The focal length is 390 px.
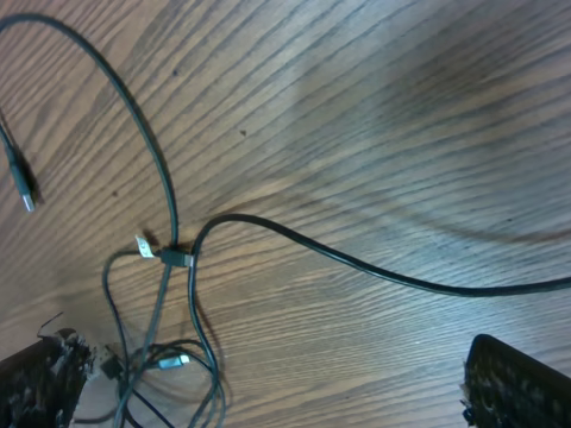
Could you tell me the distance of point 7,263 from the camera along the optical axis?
360 millimetres

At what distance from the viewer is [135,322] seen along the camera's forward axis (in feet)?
1.122

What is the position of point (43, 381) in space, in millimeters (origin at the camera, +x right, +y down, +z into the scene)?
(-47, 33, 75)

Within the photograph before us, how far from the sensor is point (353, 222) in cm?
23.0

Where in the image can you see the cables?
(176, 252)

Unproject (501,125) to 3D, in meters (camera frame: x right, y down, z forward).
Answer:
(0.102, -0.042, 0.183)

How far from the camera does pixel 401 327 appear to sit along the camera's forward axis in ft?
0.839

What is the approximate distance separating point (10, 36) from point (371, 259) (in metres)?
0.269

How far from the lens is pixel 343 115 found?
203mm

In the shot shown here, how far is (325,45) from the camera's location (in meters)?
0.189

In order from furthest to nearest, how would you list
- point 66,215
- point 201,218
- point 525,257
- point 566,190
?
1. point 66,215
2. point 201,218
3. point 525,257
4. point 566,190

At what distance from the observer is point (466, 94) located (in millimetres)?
181

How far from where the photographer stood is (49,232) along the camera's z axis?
320 millimetres

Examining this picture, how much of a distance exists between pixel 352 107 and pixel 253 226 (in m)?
0.100

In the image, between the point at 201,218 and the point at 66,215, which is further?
the point at 66,215

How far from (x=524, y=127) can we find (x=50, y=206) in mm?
326

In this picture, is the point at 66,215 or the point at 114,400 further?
the point at 114,400

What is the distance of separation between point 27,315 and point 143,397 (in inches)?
5.72
